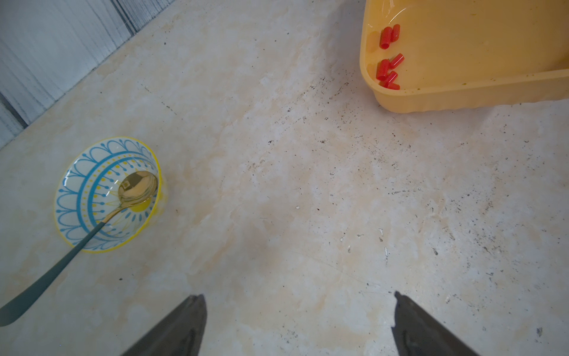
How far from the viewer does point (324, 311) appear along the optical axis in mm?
216

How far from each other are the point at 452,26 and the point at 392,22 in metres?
0.080

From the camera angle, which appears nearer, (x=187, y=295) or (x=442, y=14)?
(x=187, y=295)

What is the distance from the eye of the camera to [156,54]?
1.068 feet

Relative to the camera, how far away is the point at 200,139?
27.9 cm

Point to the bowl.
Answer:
(74, 196)

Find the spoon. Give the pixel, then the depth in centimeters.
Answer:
(138, 185), 24.3 centimeters

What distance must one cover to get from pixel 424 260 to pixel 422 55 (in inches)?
10.23

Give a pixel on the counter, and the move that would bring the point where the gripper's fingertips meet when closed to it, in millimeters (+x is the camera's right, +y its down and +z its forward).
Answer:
(308, 200), offset (23, -34, 152)

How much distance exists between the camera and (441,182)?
0.241 meters

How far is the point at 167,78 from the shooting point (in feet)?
1.021

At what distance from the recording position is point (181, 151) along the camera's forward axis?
0.277 metres

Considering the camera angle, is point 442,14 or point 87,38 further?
point 87,38

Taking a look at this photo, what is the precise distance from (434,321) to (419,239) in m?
0.076

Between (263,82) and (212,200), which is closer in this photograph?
(212,200)

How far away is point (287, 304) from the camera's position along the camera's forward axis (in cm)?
22.0

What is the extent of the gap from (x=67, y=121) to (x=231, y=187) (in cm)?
28.6

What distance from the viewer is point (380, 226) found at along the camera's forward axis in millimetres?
234

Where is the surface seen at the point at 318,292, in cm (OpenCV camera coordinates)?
(3.1, 10.9, 22.1)

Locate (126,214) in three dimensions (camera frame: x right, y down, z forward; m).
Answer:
(-0.207, 0.033, 0.251)
